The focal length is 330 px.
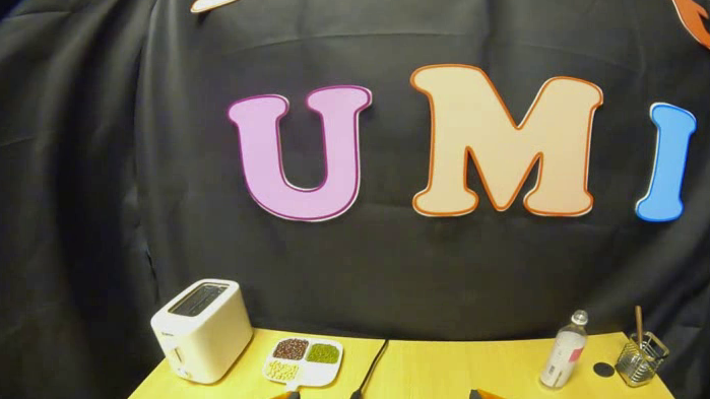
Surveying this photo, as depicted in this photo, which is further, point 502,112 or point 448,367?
point 448,367

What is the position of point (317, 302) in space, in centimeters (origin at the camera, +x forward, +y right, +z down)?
(65.8, -8.4, 24.6)

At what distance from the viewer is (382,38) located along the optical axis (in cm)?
50.4

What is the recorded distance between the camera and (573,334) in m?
0.398

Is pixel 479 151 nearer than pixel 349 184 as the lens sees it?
Yes

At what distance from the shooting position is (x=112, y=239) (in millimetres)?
654

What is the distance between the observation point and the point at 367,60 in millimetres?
518

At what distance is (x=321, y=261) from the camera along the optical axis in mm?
632

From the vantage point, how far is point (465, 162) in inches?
20.11

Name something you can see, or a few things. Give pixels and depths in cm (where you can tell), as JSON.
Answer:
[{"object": "small bottle", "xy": [564, 350], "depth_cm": 40.0}, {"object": "wire basket", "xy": [642, 360]}, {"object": "wooden table", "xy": [425, 391], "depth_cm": 48.2}, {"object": "white toaster", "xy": [201, 330], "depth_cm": 50.2}]

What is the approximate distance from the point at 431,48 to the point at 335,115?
0.690 ft

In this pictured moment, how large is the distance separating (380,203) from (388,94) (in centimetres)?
21.6

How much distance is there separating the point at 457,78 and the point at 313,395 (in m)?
0.676

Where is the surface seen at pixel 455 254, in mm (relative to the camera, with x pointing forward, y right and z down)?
(565, 184, 111)

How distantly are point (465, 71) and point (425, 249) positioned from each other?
36.5 centimetres

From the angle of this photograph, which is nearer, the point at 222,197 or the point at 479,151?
the point at 479,151

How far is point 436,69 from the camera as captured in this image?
490mm

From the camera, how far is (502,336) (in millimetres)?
583
